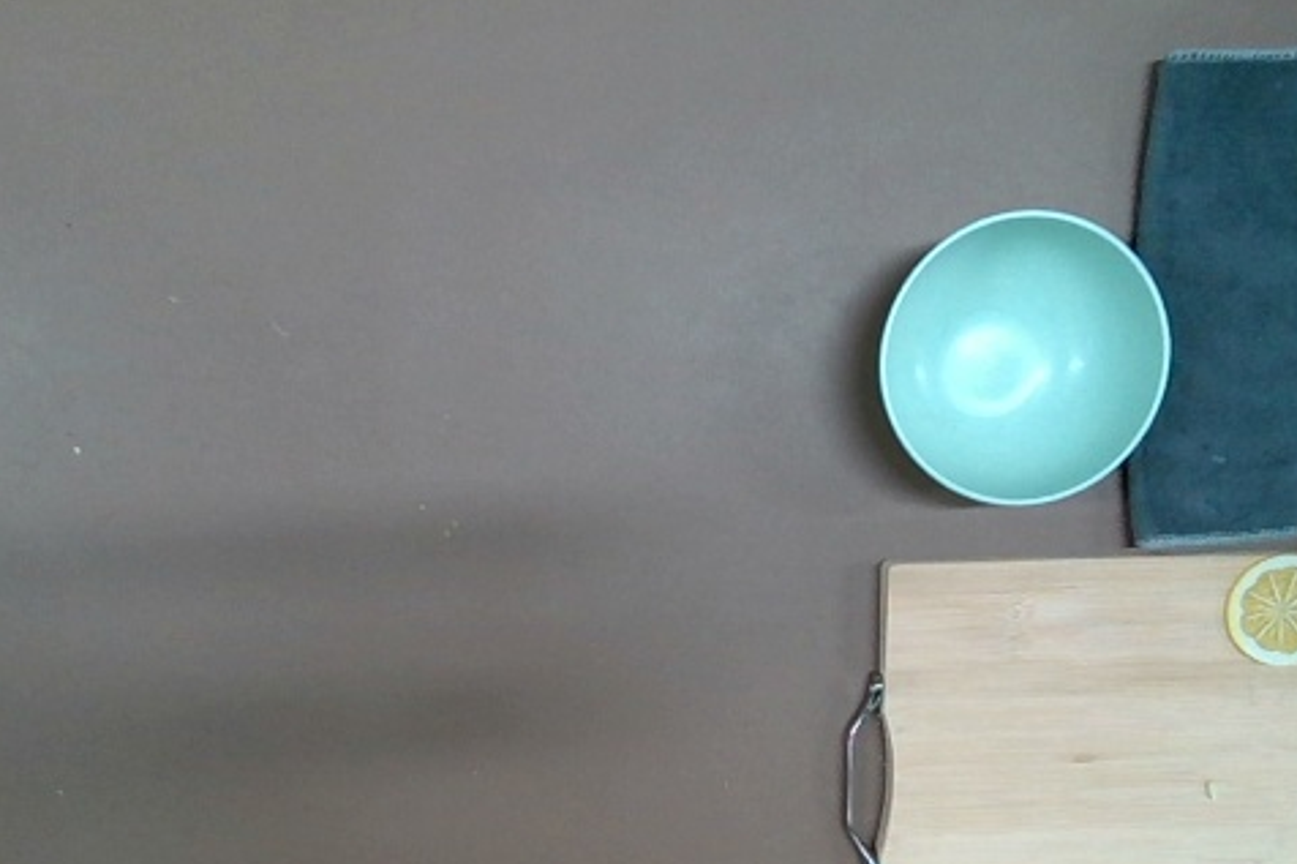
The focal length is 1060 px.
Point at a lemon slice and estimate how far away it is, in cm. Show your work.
Position in the image: (1282, 606)
Opposite edges: (1284, 557), (1284, 663)
Size in pixels = 663 − 557 = 106 px
Actual size ≈ 5.6 cm
Distance = focal length × actual size ÷ size in pixels = 1060 × 5.6 ÷ 106 = 56.0 cm
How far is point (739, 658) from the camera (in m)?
0.561
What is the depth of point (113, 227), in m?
0.530
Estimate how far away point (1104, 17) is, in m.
0.505
